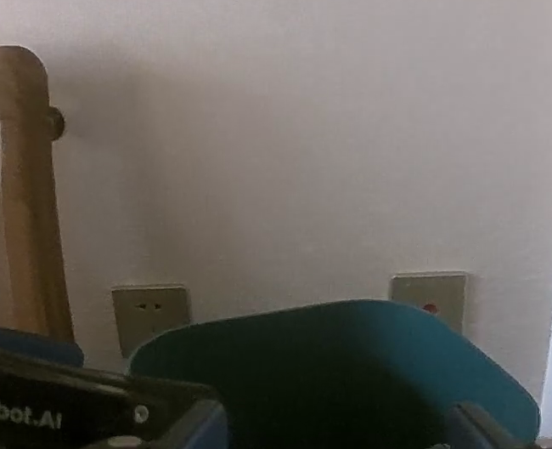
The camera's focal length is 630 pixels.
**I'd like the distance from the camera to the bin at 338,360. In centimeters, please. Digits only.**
52.3

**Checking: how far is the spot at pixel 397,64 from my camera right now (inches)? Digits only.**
23.4

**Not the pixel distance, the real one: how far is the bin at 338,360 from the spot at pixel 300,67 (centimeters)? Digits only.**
27.6

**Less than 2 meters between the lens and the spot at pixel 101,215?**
Yes

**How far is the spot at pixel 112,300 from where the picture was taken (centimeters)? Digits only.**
67.9

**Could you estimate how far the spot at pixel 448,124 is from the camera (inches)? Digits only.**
24.1

